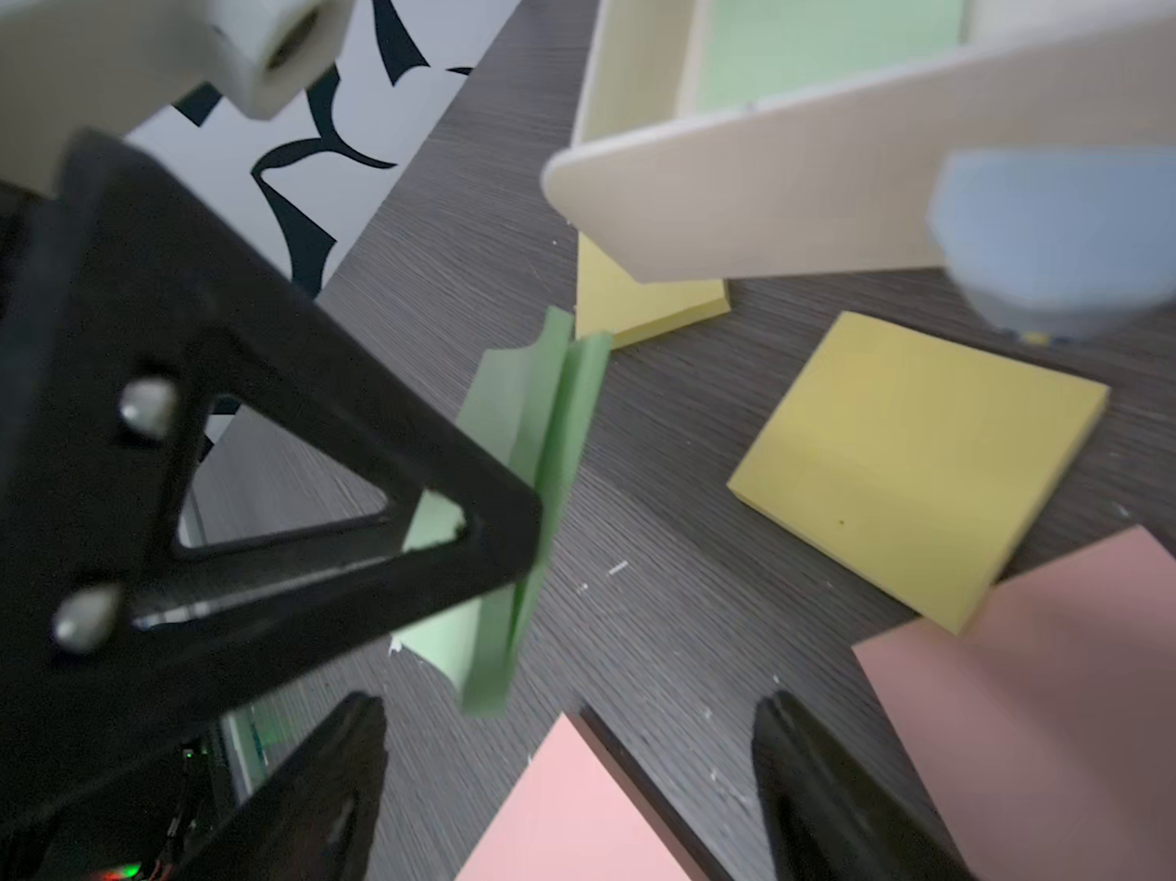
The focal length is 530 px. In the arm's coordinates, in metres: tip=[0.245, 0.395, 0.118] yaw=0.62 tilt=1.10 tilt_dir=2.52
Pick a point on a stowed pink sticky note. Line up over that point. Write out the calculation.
Stowed pink sticky note: at (1114, 742)
Spot straight below the gripper: (752, 735)
Error right in the image ~ 0.087 m
Error up in the image ~ -0.002 m
Image right, in the arm's axes = (cos(yaw), sin(yaw)) = (cos(0.62), sin(0.62)) = (0.814, 0.581)
Image up, in the arm's axes = (-sin(yaw), cos(yaw)) = (-0.581, 0.814)
Move = error right * image right + error up * image up = 0.087 * (0.814, 0.581) + (-0.002) * (-0.581, 0.814) = (0.072, 0.049) m
New position = tip + move = (0.245, 0.395) + (0.072, 0.049) = (0.317, 0.444) m
Length of the move = sqrt(0.072**2 + 0.049**2) = 0.087 m
Already lined up (within 0.02 m)? 0.087 >= 0.02, so no
